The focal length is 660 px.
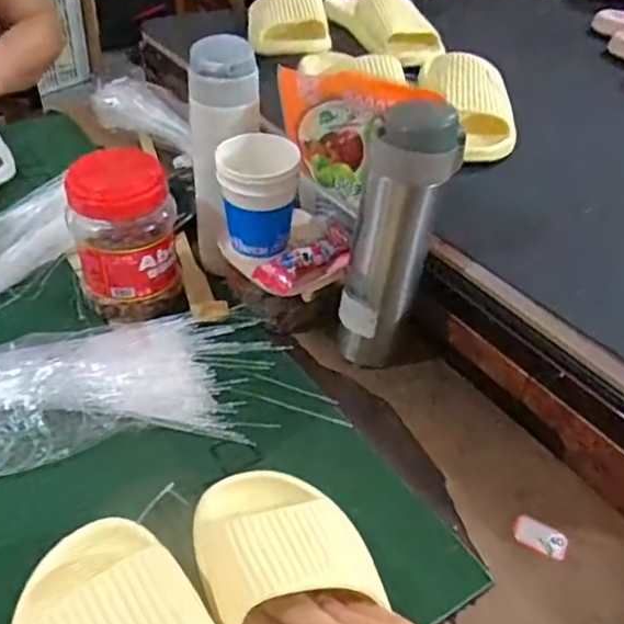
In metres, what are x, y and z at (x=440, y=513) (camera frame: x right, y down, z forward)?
(0.094, 0.147, 0.479)

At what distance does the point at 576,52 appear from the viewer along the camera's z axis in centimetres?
109.5

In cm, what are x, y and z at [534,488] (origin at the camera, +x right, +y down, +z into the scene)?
(17.2, 13.7, 50.8)

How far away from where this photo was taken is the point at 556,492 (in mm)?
505

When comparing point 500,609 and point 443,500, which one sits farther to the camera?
point 443,500

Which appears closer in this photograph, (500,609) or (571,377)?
(500,609)

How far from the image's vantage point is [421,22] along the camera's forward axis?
945 millimetres

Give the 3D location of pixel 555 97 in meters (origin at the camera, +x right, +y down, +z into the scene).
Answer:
(0.413, -0.365, 1.122)

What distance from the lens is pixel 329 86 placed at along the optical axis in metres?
0.573

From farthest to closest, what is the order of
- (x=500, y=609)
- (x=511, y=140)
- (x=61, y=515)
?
1. (x=511, y=140)
2. (x=61, y=515)
3. (x=500, y=609)

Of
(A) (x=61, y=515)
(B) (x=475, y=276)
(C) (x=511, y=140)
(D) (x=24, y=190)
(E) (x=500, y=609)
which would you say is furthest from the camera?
(D) (x=24, y=190)

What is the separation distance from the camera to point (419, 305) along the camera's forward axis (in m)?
0.610

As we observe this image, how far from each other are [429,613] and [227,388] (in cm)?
22.5

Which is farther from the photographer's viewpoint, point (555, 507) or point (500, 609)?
point (555, 507)

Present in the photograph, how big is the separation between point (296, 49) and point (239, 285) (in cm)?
39.5

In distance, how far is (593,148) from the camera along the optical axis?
3.556 ft

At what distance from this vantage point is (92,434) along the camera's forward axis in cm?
50.1

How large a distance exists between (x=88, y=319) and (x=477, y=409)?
1.243ft

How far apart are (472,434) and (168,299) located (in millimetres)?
305

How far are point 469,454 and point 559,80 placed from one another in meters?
0.824

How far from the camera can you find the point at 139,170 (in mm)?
572

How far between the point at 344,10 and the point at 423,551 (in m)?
0.816

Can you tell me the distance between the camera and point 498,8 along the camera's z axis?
4.317 feet
